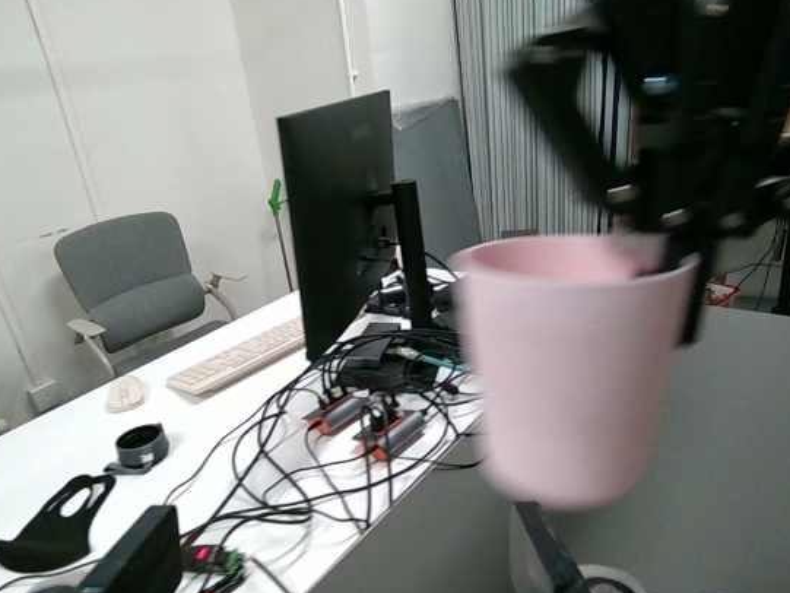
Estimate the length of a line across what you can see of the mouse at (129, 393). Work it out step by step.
Actual size ≈ 6.9 cm
Opposite edges: (108, 393), (145, 393)
Size in pixels = 145 − 108 = 37 px
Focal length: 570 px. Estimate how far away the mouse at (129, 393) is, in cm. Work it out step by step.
Depth = focal length × actual size ÷ size in pixels = 570 × 6.9 ÷ 37 = 106.3 cm
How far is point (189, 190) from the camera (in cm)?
236.1
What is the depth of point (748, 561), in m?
0.568
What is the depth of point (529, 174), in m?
2.415
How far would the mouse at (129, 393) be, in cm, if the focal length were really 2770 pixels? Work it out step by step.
Depth = focal length × actual size ÷ size in pixels = 2770 × 6.9 ÷ 37 = 516.6 cm
